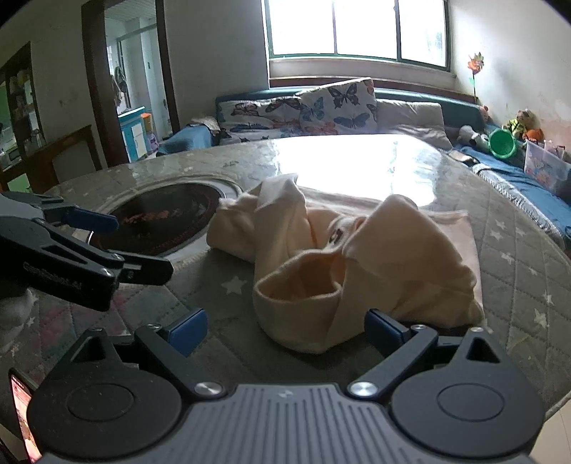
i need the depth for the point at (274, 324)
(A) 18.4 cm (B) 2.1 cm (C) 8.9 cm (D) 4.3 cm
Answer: (A)
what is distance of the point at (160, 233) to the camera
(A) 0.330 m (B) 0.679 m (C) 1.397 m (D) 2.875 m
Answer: (A)
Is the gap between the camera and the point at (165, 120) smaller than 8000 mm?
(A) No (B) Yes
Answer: (B)
